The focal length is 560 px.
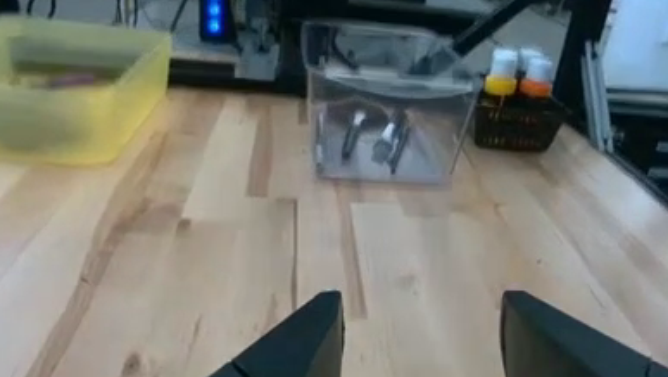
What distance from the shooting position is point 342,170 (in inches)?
20.21

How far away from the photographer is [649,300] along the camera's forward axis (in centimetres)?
38.2

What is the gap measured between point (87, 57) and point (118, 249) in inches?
15.49

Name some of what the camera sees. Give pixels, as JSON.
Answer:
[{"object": "blue-lit panel", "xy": [213, 11]}]

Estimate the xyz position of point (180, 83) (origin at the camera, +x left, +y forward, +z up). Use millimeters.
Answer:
(189, 715, 129)

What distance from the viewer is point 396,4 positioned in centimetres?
114.2

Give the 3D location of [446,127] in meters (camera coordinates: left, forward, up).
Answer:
(-0.099, 0.487, 0.053)

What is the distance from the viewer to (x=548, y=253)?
0.428 m

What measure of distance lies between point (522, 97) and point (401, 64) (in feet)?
0.482

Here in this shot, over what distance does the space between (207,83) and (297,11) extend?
144 mm

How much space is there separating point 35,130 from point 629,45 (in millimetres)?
4182

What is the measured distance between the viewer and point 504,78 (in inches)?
23.73

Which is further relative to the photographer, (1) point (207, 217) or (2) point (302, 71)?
(2) point (302, 71)

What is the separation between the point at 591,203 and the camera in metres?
0.521

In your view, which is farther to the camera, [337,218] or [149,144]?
[149,144]

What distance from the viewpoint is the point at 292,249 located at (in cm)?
40.3

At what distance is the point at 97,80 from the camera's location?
2.263 feet
